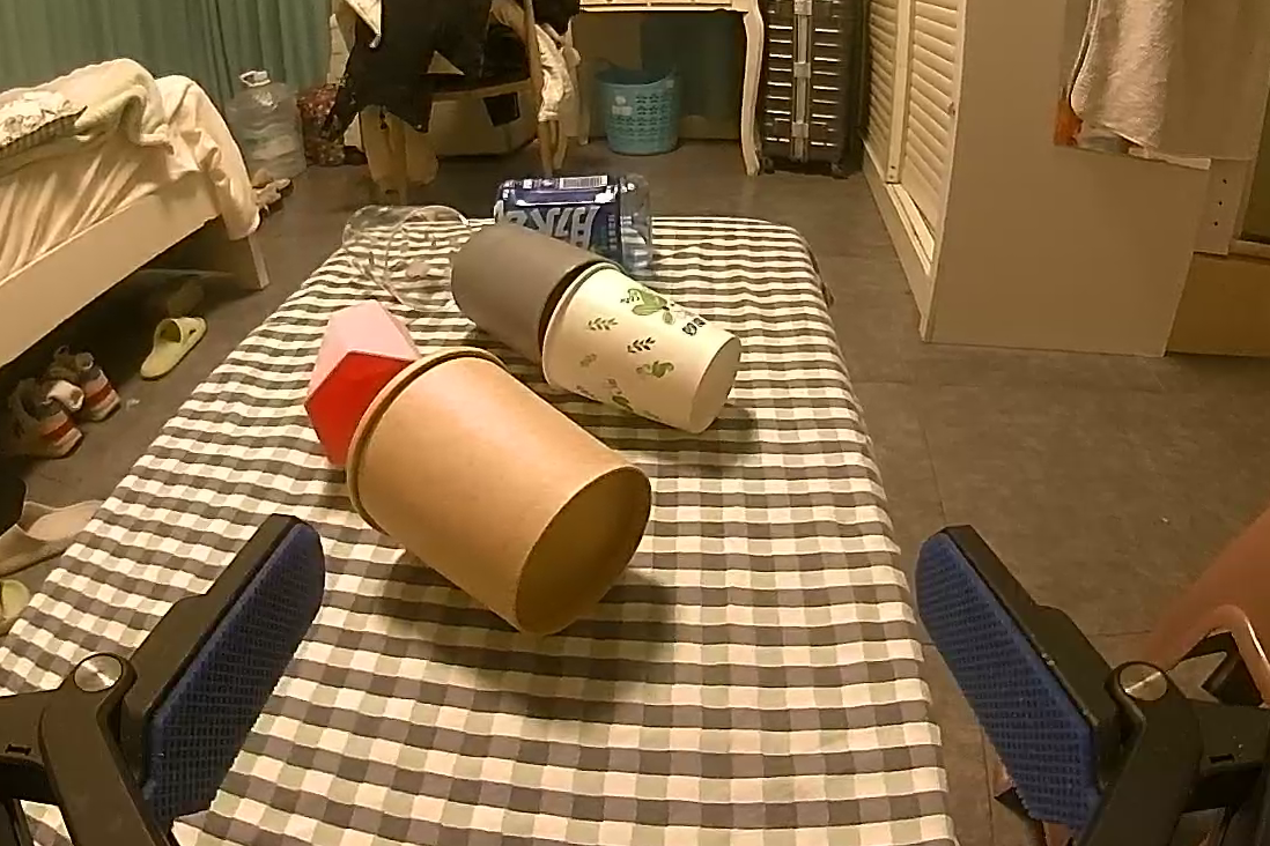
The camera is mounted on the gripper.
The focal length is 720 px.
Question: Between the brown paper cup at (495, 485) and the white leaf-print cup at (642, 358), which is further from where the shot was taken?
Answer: white leaf-print cup

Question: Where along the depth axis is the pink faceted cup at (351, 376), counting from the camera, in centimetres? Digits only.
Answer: 30.6

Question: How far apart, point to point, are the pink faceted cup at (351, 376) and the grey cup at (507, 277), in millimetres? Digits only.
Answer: 115

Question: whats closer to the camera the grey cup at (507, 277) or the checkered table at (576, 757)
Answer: checkered table

